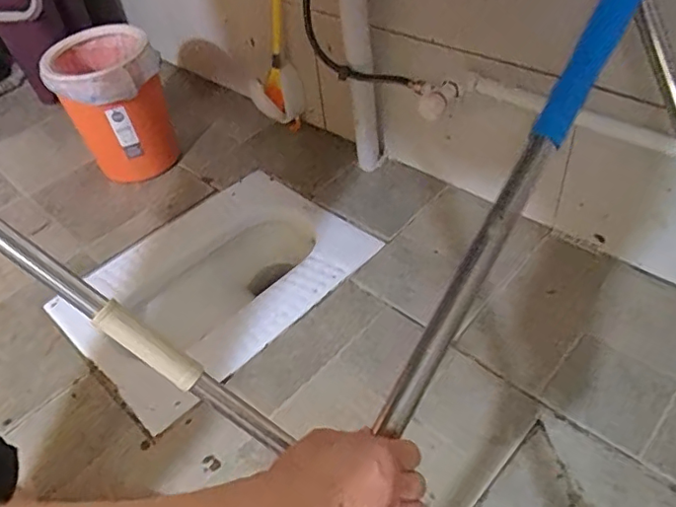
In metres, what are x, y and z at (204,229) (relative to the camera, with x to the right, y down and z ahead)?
(-0.298, -0.054, 1.237)

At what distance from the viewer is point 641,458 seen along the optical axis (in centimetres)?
73.1

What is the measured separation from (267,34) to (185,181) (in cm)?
38.1

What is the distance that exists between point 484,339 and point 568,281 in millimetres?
196

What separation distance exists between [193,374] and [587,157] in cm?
71.9

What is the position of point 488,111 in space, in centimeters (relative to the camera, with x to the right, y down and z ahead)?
(26.1, -24.5, 95.8)

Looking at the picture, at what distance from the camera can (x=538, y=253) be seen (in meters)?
1.016

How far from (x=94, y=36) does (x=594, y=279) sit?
43.70 inches

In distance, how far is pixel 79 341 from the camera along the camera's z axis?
970mm

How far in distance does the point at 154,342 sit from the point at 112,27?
1.012 m

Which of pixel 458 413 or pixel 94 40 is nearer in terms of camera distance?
pixel 458 413

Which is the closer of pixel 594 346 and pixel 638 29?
pixel 638 29

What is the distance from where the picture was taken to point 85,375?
0.920m

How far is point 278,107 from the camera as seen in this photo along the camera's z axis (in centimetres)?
128.3

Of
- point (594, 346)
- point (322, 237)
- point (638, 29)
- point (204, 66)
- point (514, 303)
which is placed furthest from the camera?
point (204, 66)

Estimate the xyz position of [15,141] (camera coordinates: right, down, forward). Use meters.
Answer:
(-0.927, -0.322, 1.589)

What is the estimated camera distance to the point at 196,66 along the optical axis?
1.548 meters

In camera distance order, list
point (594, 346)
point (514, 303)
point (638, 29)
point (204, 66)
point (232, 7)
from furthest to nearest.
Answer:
point (204, 66)
point (232, 7)
point (514, 303)
point (594, 346)
point (638, 29)

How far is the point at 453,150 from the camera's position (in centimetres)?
110.2

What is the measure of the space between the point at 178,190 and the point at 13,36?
2.194ft

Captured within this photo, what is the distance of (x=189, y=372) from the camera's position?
426 millimetres

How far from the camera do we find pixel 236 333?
0.975m

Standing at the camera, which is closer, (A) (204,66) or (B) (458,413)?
(B) (458,413)
